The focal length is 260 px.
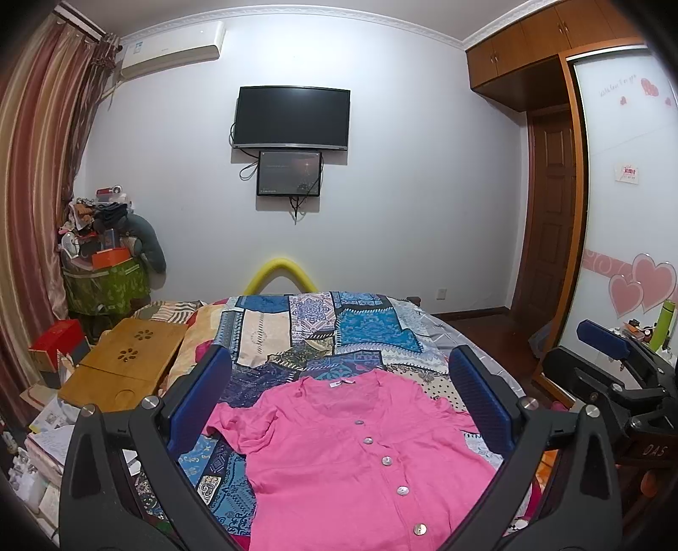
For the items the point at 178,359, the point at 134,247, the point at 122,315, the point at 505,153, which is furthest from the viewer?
the point at 505,153

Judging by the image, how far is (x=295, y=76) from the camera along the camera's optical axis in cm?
138.4

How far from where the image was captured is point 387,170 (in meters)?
1.694

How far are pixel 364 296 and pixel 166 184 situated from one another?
151.0 cm

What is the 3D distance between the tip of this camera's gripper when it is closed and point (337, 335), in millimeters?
673

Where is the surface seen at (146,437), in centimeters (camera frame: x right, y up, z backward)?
(-5.5, -4.7, -4.7)

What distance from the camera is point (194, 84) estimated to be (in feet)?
4.104

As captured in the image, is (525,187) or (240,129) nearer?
(240,129)

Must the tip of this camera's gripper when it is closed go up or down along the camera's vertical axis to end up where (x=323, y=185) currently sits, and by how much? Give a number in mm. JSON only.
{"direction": "up", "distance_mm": 611}

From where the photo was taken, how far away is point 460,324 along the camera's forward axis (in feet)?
6.802

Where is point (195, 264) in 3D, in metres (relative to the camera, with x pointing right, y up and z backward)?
(-0.998, 0.060, -1.605)

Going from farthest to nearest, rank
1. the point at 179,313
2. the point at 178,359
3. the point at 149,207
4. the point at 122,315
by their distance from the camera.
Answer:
the point at 149,207 > the point at 122,315 > the point at 179,313 > the point at 178,359

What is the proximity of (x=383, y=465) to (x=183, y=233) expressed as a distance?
1768 millimetres

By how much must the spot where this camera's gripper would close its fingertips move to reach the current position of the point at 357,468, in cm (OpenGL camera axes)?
(2.3, -22.1, -14.0)

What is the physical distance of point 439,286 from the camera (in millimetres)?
2037

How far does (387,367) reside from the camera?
579 millimetres

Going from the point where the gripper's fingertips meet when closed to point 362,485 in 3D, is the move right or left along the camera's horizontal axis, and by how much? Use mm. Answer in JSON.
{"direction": "right", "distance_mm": 28}

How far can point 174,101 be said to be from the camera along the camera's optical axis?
1253mm

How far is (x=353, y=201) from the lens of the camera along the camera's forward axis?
5.607ft

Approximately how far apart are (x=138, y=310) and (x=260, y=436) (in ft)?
3.488

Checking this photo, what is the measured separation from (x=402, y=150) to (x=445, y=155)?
0.368 meters

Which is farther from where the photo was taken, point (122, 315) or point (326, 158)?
point (326, 158)

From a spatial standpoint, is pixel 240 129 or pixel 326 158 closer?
pixel 240 129

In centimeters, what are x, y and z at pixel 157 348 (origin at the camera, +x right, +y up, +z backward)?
(-60.1, -24.7, -68.0)

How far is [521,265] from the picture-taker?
6.678 feet

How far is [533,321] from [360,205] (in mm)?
1847

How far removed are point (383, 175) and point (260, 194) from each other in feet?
2.742
